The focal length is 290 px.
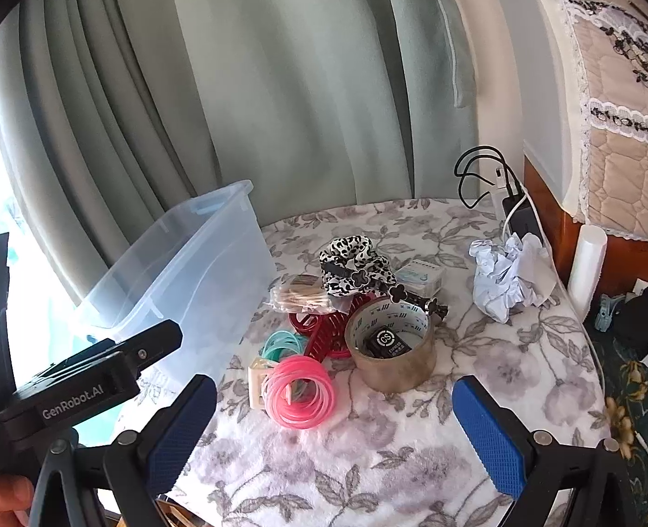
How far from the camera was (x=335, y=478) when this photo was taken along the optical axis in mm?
199

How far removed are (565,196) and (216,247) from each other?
0.443 m

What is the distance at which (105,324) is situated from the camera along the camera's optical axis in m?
0.346

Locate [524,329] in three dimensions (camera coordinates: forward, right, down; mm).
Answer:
(253, 222, 68)

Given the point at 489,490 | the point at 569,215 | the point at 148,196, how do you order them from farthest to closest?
the point at 148,196 → the point at 569,215 → the point at 489,490

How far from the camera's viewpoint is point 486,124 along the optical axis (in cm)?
40.6

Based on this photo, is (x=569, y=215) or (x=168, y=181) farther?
(x=168, y=181)

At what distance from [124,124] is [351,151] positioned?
0.477 m

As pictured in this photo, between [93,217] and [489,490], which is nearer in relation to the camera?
[489,490]

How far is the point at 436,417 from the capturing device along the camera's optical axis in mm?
217

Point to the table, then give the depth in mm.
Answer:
(419, 500), 161 mm

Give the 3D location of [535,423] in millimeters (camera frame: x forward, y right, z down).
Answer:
(171, 190, 138)

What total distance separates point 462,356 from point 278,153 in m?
0.465

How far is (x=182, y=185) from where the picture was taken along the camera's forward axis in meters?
0.576

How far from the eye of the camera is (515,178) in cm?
28.5

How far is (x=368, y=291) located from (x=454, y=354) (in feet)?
0.376

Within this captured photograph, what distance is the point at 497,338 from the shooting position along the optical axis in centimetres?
25.8

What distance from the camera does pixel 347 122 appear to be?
439 millimetres
